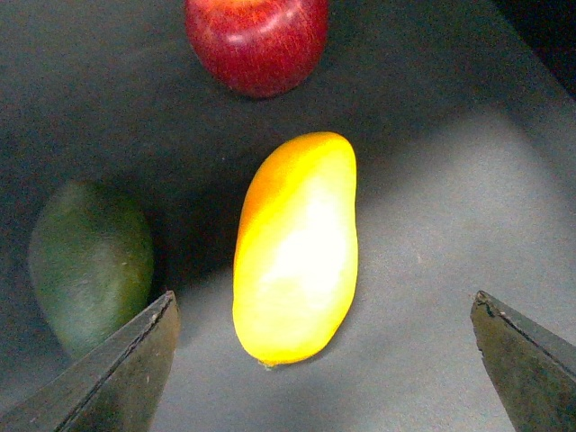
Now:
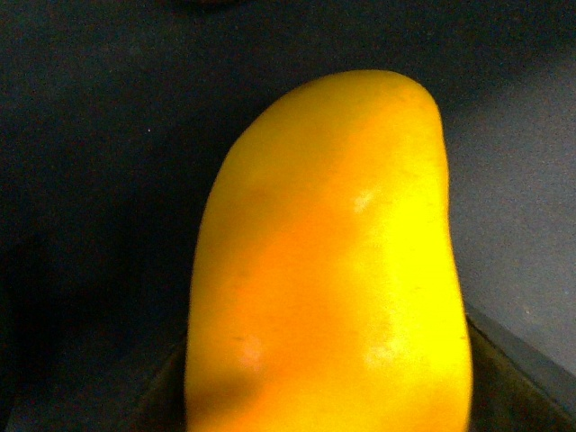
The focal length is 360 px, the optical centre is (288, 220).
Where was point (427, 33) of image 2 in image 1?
[369, 116]
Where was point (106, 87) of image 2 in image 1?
[201, 136]
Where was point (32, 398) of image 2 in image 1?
[151, 294]
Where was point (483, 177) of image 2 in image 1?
[394, 188]
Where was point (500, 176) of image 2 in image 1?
[403, 188]
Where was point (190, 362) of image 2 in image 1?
on the gripper
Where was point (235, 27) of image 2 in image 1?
[270, 109]
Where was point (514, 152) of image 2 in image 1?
[410, 176]
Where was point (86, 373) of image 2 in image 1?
[180, 283]
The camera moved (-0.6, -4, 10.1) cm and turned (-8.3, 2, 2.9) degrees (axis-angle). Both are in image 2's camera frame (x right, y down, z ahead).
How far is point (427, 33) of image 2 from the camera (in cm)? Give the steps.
In image 1: (369, 116)
Lens distortion: small
Corrected for the turn = (369, 116) rotated by (8.3, -2, -2.9) degrees = (353, 54)
Disparity in x = 353 − 427 = -74 px
Pixels from centre = 353 − 288 = 65 px
Depth = (focal length × move right − pixels from centre × move ahead) ÷ disparity = (360 × (-0.6) − 65 × 10.1) ÷ (-74) = (-216 − 656.5) ÷ (-74) = -872.5 ÷ (-74) = 11.8 cm
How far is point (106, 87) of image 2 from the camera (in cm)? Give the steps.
In image 1: (201, 136)
Lens distortion: small
Corrected for the turn = (201, 136) rotated by (8.3, -2, -2.9) degrees = (178, 83)
Disparity in x = 178 − 106 = 72 px
Pixels from centre = 178 − 288 = -110 px
Depth = (focal length × move right − pixels from centre × move ahead) ÷ disparity = (360 × (-0.6) − (-110) × 10.1) ÷ 72 = (-216 − (-1111)) ÷ 72 = 895 ÷ 72 = 12.4 cm
